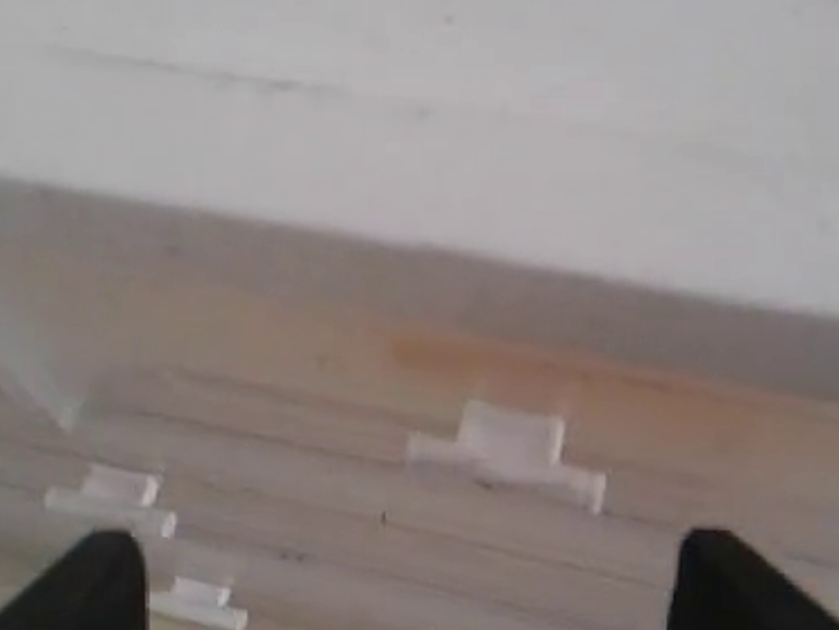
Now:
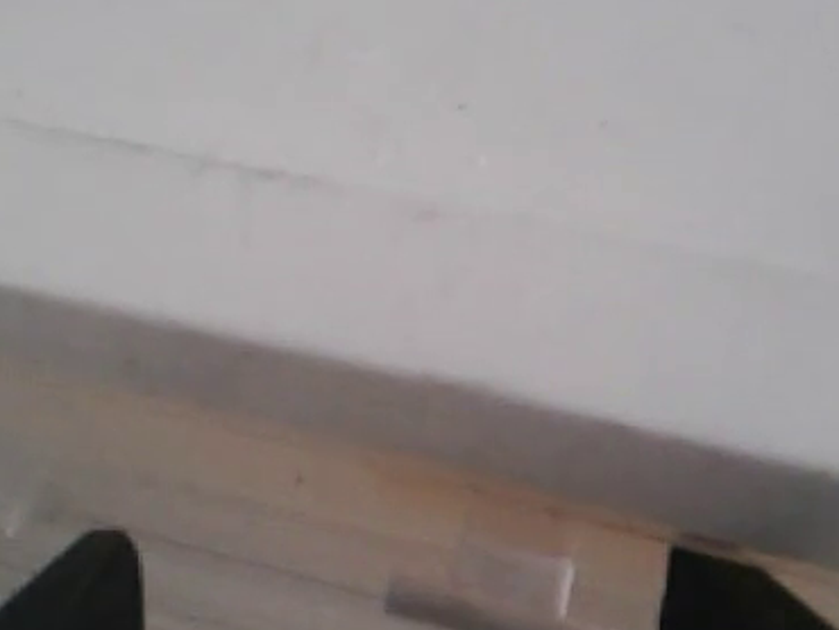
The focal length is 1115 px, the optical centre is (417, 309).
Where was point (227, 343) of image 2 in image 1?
[259, 230]
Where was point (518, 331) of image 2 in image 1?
[504, 206]
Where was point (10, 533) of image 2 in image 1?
[67, 430]
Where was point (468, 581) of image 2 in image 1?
[476, 437]
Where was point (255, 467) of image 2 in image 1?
[283, 350]
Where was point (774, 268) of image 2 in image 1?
[721, 141]
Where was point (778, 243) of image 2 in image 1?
[726, 119]
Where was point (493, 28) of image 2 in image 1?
out of view
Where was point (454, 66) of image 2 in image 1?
out of view
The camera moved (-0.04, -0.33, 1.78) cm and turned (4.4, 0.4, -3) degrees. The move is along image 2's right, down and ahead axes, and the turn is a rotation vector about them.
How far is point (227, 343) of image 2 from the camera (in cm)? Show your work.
Match in image 1: (259, 230)
Lens distortion: small
Without the rotation = (259, 230) rotated by (-4.4, -0.4, 3) degrees = (254, 307)
Parallax in y = 307 - 343 = -36 px
Pixels from centre = 307 - 309 = -2 px
Depth = (focal length * move down - pixels from centre * move ahead) / parallax = (1115 * (-0.33) - (-2) * 1.78) / (-36) = (-367.95 - (-3.56)) / (-36) = -364.39 / (-36) = 10.1 cm
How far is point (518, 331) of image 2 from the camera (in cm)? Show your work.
Match in image 1: (504, 206)
Lens distortion: small
Without the rotation = (504, 206) rotated by (-4.4, -0.4, 3) degrees = (499, 296)
Parallax in y = 296 - 331 = -35 px
Pixels from centre = 296 - 309 = -13 px
Depth = (focal length * move down - pixels from centre * move ahead) / parallax = (1115 * (-0.33) - (-13) * 1.78) / (-35) = (-367.95 - (-23.14)) / (-35) = -344.81 / (-35) = 9.9 cm
